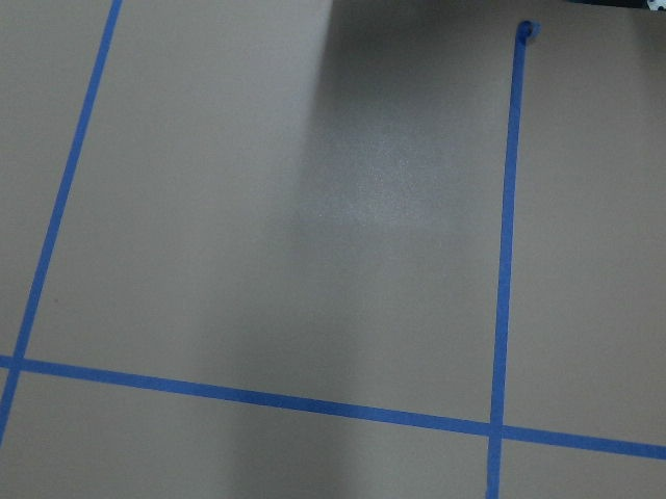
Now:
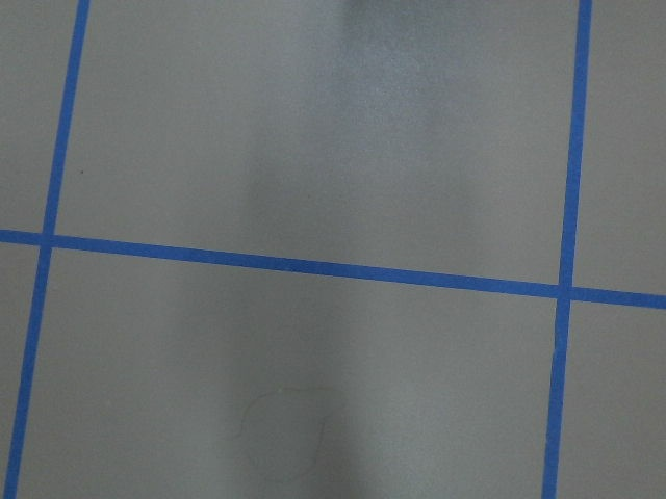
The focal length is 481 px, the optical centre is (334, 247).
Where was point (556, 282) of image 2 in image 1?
[487, 420]
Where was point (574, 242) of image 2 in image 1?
[504, 382]
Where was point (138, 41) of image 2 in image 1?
[121, 185]
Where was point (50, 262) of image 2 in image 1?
[17, 385]
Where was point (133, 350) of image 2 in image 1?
[86, 476]
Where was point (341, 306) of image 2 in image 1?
[288, 438]
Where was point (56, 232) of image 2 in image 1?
[27, 356]
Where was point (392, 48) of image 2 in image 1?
[343, 200]
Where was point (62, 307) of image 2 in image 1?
[23, 429]
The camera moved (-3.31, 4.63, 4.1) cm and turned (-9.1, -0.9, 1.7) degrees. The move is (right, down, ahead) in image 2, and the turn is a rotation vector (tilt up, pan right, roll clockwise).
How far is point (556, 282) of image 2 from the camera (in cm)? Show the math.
Match in image 1: (487, 420)
Lens distortion: small
Corrected for the turn = (487, 420) rotated by (9.1, 0.9, -1.7) degrees = (493, 334)
Parallax in x = 493 - 556 = -63 px
Pixels from centre = 493 - 334 = 159 px
Depth = (focal length * move right - pixels from centre * move ahead) / parallax = (481 * (-3.31) - 159 * 4.1) / (-63) = (-1592.11 - 651.9) / (-63) = -2244.01 / (-63) = 35.6 cm
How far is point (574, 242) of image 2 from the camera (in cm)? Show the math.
Match in image 1: (504, 382)
Lens distortion: small
Corrected for the turn = (504, 382) rotated by (9.1, 0.9, -1.7) degrees = (510, 298)
Parallax in x = 510 - 574 = -64 px
Pixels from centre = 510 - 334 = 176 px
Depth = (focal length * move right - pixels from centre * move ahead) / parallax = (481 * (-3.31) - 176 * 4.1) / (-64) = (-1592.11 - 721.6) / (-64) = -2313.71 / (-64) = 36.2 cm
